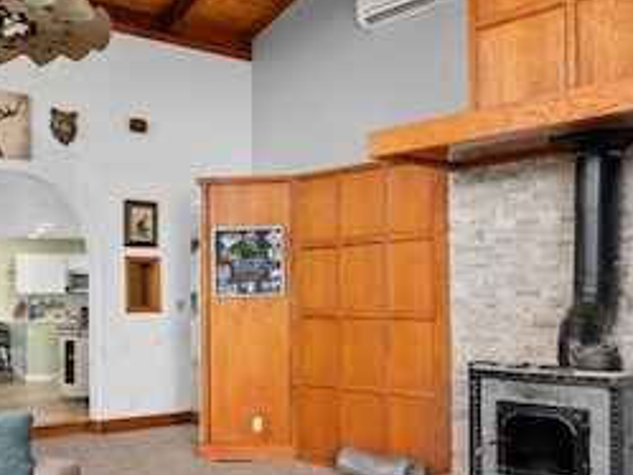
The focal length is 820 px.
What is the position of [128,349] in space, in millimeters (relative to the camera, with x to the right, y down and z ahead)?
(-1760, 1040, 7435)

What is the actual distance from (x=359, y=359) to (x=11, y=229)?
759 centimetres

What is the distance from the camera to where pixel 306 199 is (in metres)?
6.76

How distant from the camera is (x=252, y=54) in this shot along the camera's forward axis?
8.42 meters

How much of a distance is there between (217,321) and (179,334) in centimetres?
123

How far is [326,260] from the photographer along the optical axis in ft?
21.6

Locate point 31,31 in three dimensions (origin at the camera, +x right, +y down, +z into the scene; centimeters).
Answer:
(-139, -100, 390)

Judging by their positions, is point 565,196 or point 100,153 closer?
point 565,196

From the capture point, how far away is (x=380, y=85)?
7.16 meters

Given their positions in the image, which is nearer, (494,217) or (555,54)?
(555,54)

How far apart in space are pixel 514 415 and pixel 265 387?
273cm

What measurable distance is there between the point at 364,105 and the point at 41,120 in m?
2.78

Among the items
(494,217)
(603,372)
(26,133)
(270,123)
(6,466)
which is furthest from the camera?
(270,123)

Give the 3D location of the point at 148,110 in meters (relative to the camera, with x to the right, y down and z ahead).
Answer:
(-1.59, -1.19, 7.64)

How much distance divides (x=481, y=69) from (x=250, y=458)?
359cm

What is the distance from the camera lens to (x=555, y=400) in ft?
13.9

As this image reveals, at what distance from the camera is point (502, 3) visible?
4.53 m

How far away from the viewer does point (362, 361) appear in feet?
20.7

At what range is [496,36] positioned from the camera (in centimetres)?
454

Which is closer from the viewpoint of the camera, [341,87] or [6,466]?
[6,466]

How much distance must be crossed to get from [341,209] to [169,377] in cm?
258

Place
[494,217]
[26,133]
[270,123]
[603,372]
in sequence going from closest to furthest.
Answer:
[603,372], [494,217], [26,133], [270,123]

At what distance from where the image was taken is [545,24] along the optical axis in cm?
436
